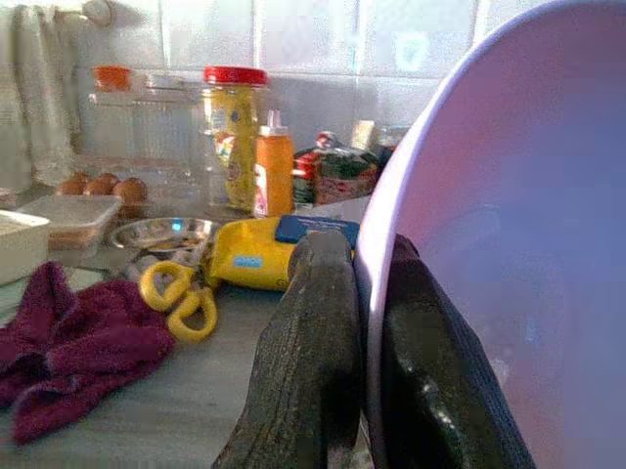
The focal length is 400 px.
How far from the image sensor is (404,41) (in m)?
0.640

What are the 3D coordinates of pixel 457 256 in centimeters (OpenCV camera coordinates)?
(4.7, 0.9, 12.9)

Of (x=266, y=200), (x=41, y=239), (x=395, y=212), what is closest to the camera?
(x=395, y=212)

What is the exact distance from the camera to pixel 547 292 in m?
0.139

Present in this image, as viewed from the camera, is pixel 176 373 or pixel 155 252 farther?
pixel 155 252

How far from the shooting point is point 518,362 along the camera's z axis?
137mm

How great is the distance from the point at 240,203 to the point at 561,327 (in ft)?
1.855

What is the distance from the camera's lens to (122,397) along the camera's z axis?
258 mm

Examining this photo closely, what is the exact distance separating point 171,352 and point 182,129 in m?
0.498

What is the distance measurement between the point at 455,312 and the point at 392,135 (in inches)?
23.45

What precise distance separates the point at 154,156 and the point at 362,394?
0.753m

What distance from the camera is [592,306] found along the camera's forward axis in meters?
0.139

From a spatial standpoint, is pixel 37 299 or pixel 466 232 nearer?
pixel 466 232

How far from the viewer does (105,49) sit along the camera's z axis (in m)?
0.758

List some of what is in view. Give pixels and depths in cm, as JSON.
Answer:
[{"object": "white tiled wall", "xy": [294, 38], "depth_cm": 67.8}]

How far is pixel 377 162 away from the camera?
1.936 ft

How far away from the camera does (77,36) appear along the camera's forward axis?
762 millimetres

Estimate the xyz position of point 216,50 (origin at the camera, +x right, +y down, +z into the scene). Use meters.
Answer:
(-0.174, -0.323, 0.712)
